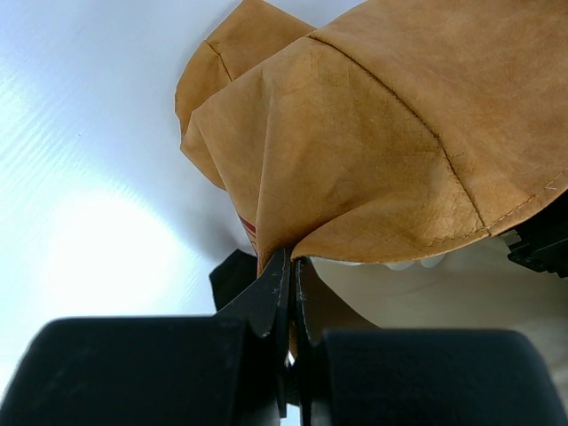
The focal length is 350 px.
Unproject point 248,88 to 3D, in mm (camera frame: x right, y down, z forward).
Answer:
(-18, -57, 162)

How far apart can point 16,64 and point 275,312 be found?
0.842 ft

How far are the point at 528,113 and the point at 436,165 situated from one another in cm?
4.7

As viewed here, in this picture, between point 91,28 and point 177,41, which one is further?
point 177,41

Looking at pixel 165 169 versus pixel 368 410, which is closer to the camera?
pixel 368 410

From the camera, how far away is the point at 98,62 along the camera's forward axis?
250mm

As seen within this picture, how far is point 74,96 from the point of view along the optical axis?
24.7 cm

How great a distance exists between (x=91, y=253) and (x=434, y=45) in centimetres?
28.0

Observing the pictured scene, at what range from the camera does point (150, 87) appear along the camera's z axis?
273mm

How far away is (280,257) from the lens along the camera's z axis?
0.455 ft

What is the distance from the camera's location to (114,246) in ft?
0.952

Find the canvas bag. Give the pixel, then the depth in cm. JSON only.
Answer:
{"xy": [382, 133], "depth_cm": 13.0}

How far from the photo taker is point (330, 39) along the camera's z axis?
0.457 feet

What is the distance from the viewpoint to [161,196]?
0.984 ft

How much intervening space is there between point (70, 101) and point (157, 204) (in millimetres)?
99

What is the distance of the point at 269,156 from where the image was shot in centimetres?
14.6

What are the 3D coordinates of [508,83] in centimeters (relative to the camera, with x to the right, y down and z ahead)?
(8.8, -5.1, 13.7)

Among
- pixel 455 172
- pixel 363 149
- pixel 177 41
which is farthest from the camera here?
pixel 177 41
